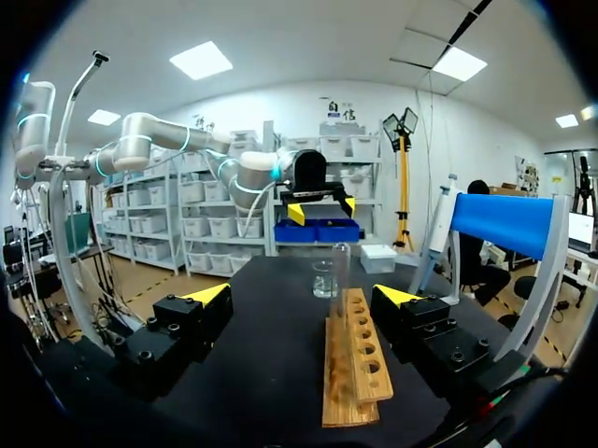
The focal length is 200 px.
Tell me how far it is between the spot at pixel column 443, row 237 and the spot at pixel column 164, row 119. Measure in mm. 3951
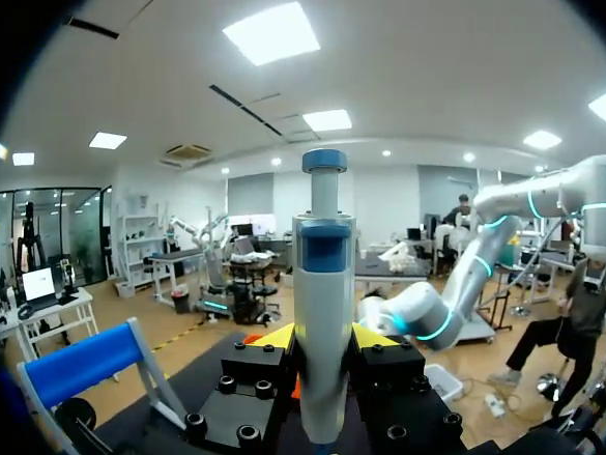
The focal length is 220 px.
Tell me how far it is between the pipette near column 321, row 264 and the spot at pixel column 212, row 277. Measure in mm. 3032
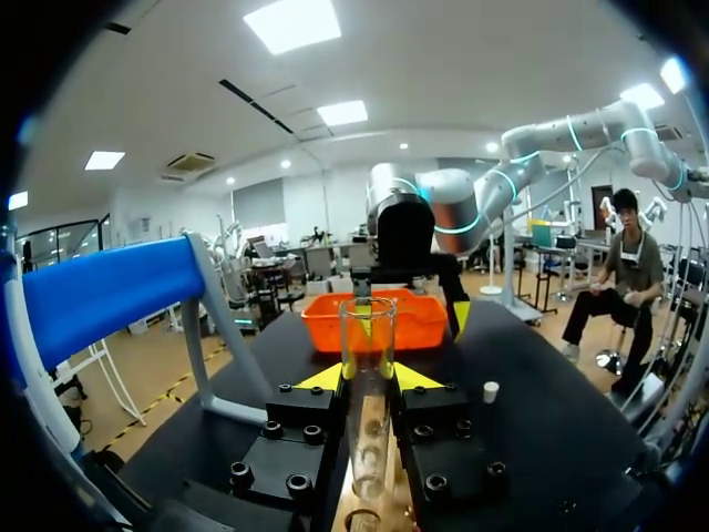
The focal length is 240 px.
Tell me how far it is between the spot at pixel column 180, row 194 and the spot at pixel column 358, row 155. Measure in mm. 4015
